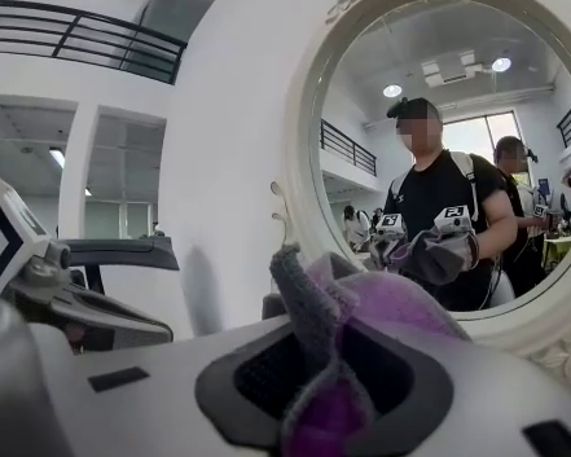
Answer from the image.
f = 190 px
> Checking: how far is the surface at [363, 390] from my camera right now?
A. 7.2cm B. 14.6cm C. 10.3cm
A
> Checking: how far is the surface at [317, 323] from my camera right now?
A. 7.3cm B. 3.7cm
A
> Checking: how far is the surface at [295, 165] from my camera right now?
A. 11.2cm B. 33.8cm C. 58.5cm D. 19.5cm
B
